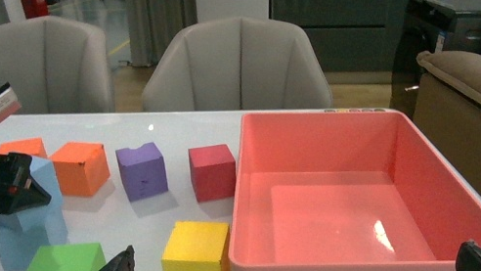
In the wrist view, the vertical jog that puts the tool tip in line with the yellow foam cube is twenty centimetres down.
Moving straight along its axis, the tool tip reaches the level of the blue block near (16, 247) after twenty-six centimetres.
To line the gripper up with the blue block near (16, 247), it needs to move twenty-seven centimetres to the left.
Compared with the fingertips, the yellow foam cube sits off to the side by six centimetres to the left.
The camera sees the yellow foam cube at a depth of thirty-eight centimetres.
